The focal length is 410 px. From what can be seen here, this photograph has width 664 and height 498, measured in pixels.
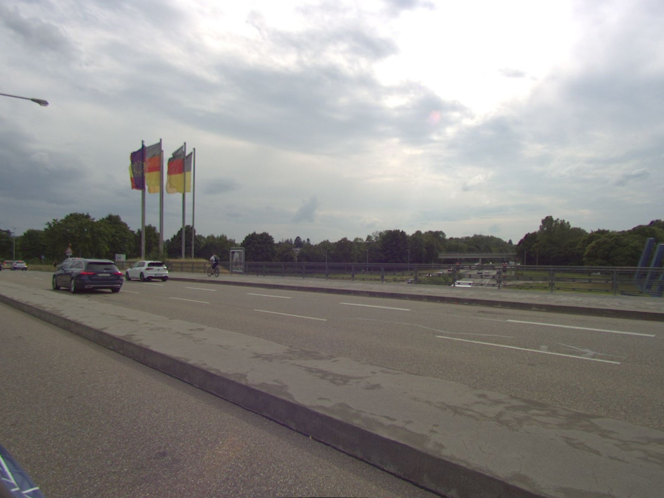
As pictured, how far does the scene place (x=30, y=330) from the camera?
8.16 metres

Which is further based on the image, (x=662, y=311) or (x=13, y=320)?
(x=662, y=311)

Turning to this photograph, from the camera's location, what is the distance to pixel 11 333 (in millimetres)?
7994

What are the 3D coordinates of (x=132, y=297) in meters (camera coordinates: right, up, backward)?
(-8.10, -1.90, -16.65)

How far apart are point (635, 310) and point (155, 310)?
44.7 feet

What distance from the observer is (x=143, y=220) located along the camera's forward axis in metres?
68.9

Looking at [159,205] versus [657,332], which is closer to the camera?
[657,332]

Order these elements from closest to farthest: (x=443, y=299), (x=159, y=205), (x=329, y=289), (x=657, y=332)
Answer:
(x=657, y=332)
(x=443, y=299)
(x=329, y=289)
(x=159, y=205)

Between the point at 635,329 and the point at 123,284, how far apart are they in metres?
16.6

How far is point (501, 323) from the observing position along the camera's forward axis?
10.1 m

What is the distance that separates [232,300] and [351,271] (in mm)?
10242

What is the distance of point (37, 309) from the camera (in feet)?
32.7

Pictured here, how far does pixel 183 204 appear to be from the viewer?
6646 cm

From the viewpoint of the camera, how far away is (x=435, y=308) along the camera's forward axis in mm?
13863

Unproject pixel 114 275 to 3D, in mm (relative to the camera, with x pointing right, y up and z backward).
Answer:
(-8513, -1009, -16040)

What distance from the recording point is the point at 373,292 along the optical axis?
723 inches

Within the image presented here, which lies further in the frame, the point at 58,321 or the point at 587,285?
the point at 587,285

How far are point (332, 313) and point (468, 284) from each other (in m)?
10.4

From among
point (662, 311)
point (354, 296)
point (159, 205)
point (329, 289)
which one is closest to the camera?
point (662, 311)

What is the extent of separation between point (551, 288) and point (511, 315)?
6490 millimetres

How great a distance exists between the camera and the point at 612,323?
10799 mm

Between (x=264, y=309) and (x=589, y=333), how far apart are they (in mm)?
8454

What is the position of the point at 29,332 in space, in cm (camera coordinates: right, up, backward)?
(-592, -159, -802)
